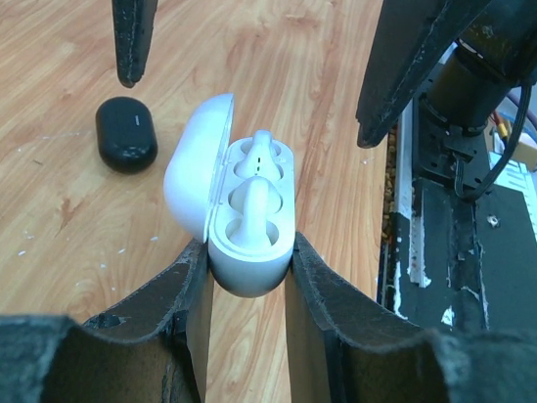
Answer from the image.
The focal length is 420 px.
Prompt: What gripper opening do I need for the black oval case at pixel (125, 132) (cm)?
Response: That'd be about 3.7 cm.

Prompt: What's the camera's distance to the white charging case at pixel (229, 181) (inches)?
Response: Looks like 5.1 in.

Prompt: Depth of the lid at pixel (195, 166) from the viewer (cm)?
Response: It's roughly 11.1 cm from the lens.

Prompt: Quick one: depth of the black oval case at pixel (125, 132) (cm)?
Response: It's about 28.5 cm away.

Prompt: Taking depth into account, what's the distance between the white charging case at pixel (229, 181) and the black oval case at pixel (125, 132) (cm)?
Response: About 17.9 cm.

